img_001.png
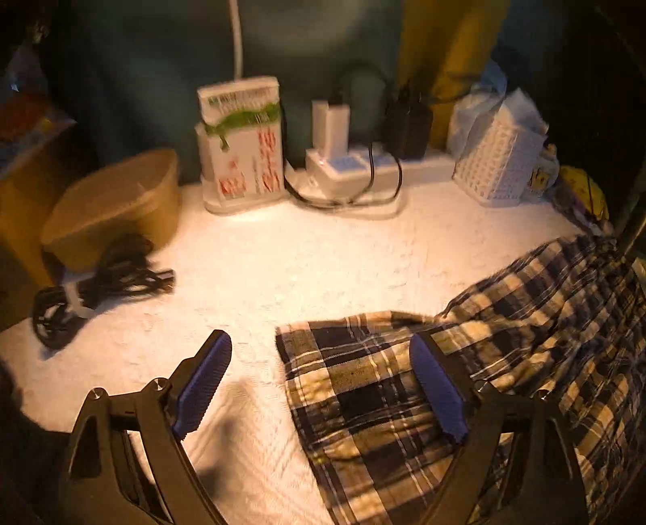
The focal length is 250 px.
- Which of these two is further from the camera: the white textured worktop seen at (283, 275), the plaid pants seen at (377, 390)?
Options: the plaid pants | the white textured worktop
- the white textured worktop
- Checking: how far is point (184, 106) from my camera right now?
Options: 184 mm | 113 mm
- 184 mm
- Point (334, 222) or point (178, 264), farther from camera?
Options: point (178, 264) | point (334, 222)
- point (334, 222)
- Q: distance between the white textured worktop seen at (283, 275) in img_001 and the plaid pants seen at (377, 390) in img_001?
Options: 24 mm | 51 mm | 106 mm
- 106 mm
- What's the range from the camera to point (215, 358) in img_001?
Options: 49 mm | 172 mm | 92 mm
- 92 mm
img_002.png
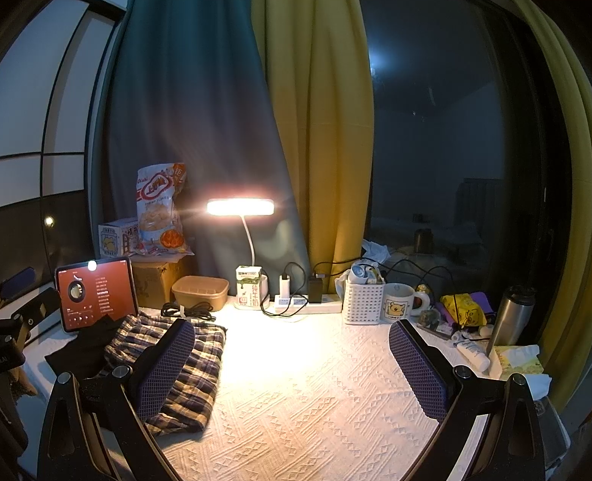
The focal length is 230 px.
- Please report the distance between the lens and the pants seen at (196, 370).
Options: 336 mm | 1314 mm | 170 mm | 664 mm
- 336 mm
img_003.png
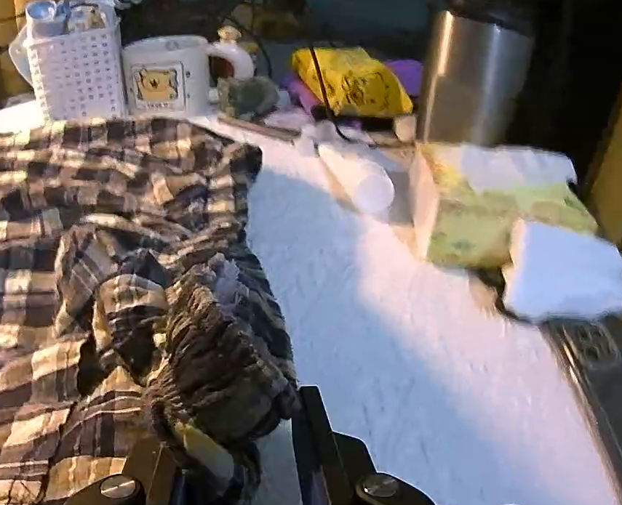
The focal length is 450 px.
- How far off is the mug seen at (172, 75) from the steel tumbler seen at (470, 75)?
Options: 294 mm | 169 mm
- 294 mm
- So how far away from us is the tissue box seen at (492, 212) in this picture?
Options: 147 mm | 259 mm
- 259 mm
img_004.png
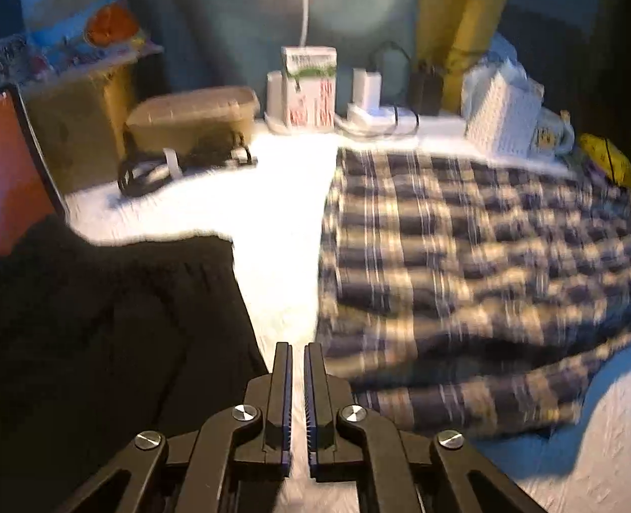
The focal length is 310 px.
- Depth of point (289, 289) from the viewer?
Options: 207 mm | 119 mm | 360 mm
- 207 mm
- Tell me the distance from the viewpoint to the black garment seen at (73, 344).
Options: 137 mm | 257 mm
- 137 mm
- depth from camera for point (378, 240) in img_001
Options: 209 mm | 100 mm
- 209 mm
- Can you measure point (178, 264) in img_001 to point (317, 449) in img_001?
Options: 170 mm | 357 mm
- 170 mm
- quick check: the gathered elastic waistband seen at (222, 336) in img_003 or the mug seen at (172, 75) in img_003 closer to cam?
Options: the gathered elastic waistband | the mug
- the gathered elastic waistband
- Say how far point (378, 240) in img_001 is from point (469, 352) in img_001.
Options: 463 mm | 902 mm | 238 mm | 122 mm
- 122 mm
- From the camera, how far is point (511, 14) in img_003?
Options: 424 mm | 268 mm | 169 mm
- 268 mm
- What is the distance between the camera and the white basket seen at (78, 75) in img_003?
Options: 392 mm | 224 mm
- 392 mm
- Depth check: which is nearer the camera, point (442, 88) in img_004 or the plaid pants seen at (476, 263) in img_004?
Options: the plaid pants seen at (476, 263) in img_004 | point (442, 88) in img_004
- the plaid pants seen at (476, 263) in img_004
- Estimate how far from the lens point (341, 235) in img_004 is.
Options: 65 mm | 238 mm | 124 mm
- 238 mm
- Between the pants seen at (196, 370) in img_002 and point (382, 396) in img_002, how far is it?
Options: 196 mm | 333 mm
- 333 mm
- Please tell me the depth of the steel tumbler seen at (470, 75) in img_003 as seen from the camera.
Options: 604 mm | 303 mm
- 303 mm
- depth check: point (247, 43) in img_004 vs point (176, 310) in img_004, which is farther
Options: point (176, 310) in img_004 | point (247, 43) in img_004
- point (247, 43) in img_004
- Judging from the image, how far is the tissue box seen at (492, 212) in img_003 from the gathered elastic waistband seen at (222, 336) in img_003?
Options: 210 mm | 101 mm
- 210 mm
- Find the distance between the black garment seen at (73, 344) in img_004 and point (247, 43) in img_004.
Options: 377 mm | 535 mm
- 377 mm
